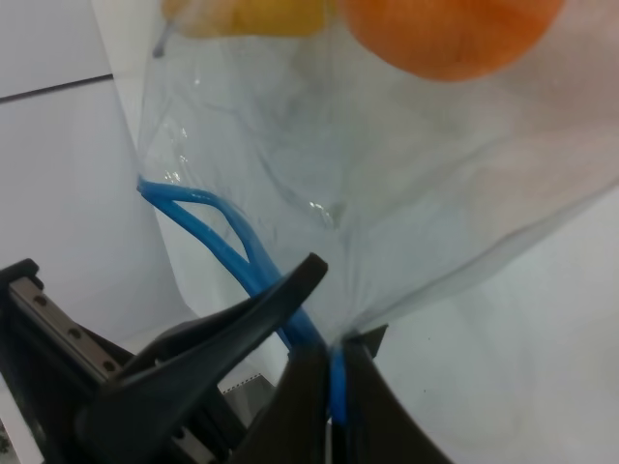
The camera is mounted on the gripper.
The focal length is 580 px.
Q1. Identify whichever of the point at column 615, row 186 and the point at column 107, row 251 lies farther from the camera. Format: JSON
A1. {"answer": "point at column 107, row 251"}

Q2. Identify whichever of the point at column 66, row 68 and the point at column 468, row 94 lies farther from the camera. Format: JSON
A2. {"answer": "point at column 66, row 68"}

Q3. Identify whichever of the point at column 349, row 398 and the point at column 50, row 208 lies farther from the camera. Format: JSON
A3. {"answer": "point at column 50, row 208"}

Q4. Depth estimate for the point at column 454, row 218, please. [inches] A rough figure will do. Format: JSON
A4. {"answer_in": 9}

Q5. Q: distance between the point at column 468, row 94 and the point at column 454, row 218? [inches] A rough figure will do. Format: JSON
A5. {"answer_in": 2}

